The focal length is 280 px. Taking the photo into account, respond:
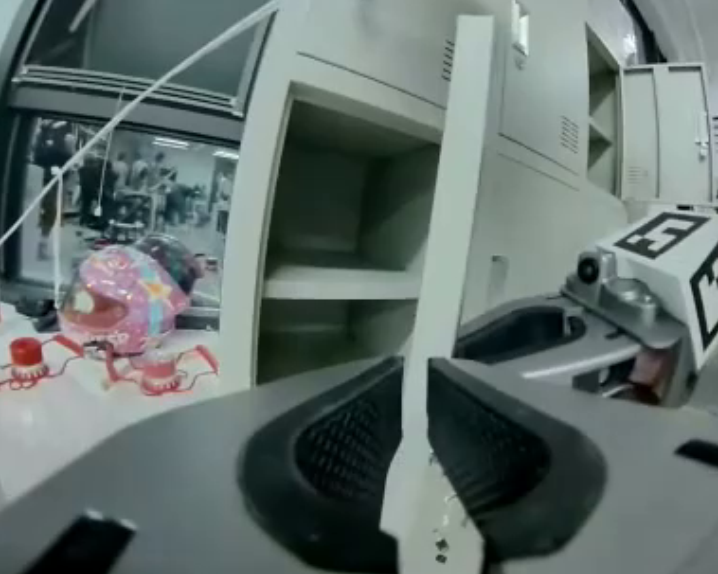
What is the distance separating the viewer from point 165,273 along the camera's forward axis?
0.749m

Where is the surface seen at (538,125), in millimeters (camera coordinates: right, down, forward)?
(299, -261, 363)

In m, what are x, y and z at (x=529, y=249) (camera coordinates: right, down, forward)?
(0.279, -0.054, 0.414)

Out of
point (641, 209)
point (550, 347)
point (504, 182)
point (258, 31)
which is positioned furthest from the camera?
point (258, 31)

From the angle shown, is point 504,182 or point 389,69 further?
point 504,182

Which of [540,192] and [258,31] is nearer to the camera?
[540,192]

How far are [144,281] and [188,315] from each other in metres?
0.254

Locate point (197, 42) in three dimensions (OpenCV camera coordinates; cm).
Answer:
(-62.3, -82.0, 73.4)

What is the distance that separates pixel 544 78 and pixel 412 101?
31.1cm

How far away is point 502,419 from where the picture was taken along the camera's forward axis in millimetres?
72

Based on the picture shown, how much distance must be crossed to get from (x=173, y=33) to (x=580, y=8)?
130.2 cm

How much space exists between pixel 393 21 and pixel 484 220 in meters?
0.287

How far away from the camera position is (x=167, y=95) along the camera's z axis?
0.694m

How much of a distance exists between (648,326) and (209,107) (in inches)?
42.21

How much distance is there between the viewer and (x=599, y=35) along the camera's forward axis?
384mm

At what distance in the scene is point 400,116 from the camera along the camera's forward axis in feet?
0.919

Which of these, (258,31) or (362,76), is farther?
(258,31)

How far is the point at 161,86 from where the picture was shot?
2.219ft

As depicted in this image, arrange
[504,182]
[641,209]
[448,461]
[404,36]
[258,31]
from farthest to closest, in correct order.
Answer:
[258,31]
[641,209]
[504,182]
[404,36]
[448,461]

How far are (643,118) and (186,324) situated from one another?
4.967ft

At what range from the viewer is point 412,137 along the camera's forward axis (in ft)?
1.103

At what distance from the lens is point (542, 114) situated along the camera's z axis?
36.0 cm

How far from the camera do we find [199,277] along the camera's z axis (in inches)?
38.10
